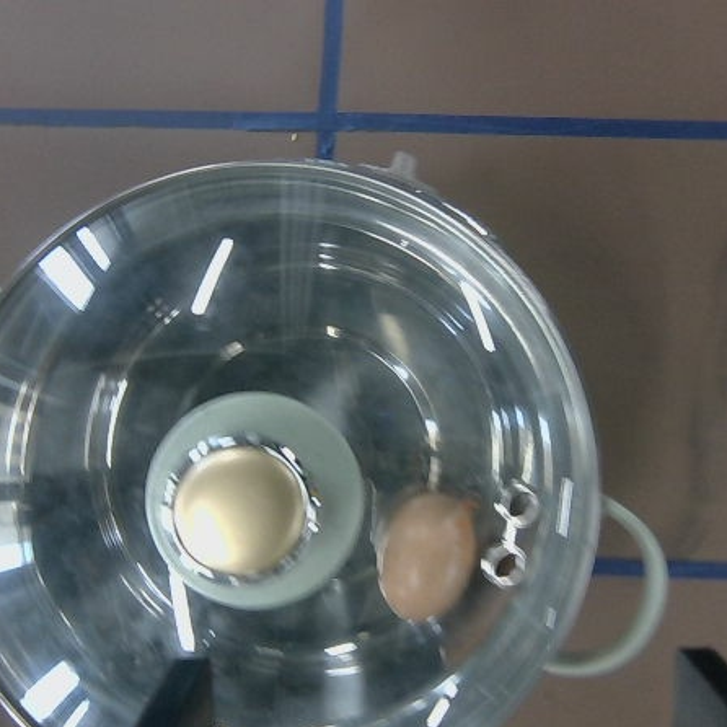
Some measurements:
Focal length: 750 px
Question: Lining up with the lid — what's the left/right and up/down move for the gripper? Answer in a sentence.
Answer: Shift it 0.047 metres to the left and 0.041 metres up.

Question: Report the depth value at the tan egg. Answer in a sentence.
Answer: It's roughly 0.297 metres from the lens.

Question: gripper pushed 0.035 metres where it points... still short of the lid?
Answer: Yes.

